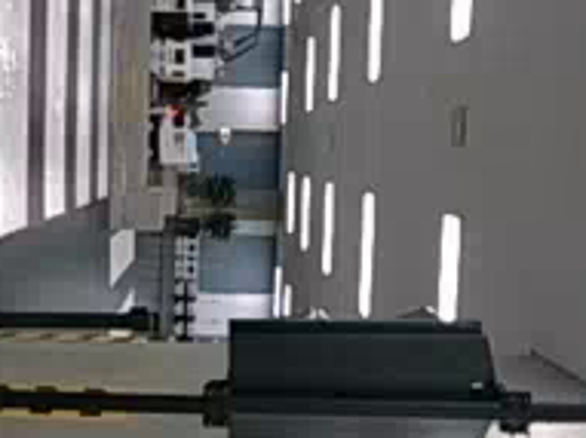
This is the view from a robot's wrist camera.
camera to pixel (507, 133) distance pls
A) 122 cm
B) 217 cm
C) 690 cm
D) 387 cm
D) 387 cm
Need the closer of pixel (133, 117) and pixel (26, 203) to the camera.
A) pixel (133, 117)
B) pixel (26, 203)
B) pixel (26, 203)
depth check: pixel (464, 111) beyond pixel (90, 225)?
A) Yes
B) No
B) No
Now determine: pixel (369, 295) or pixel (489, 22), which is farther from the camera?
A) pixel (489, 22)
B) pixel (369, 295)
B) pixel (369, 295)
